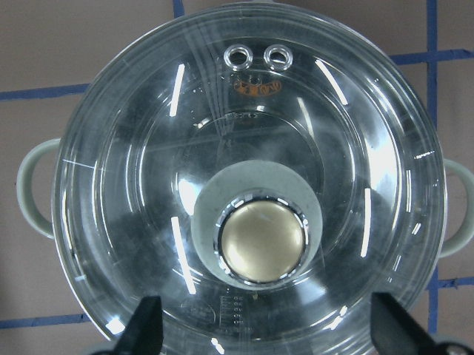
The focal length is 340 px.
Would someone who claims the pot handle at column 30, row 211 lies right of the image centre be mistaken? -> Yes.
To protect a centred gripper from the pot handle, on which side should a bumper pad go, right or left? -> Left.
